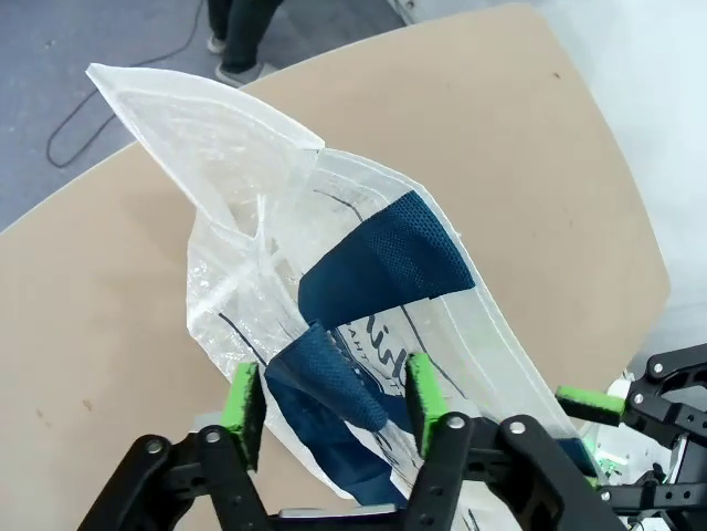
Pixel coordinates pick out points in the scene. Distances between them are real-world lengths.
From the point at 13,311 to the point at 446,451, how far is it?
39.5 centimetres

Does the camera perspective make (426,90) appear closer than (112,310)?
No

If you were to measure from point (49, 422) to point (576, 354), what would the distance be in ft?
2.044

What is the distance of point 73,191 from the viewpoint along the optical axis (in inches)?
12.18

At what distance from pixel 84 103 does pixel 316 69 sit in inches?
45.24

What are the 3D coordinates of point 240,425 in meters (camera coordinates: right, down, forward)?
(-0.032, 0.043, 0.104)

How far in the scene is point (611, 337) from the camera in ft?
1.663

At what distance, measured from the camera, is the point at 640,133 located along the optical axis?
102.3 cm

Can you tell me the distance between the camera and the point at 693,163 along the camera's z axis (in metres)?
0.894

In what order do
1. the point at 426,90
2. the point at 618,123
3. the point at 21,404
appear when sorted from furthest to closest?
the point at 618,123
the point at 426,90
the point at 21,404

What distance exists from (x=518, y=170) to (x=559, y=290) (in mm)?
162

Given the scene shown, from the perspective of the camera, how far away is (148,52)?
113.5 cm

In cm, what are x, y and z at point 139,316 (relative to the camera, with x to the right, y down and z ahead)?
(-19.2, 4.1, 32.4)

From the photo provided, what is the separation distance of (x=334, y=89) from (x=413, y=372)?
1.150 ft

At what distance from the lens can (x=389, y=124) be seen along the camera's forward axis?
41.0cm

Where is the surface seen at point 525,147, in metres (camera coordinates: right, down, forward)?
(0.223, -0.160, 0.471)

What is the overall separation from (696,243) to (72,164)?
2084 mm

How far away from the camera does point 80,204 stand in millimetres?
311

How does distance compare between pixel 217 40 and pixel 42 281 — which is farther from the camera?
pixel 217 40

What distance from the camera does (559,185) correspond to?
48.7 centimetres

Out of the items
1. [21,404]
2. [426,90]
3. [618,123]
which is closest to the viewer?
[21,404]

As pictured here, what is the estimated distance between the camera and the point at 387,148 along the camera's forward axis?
0.407 metres
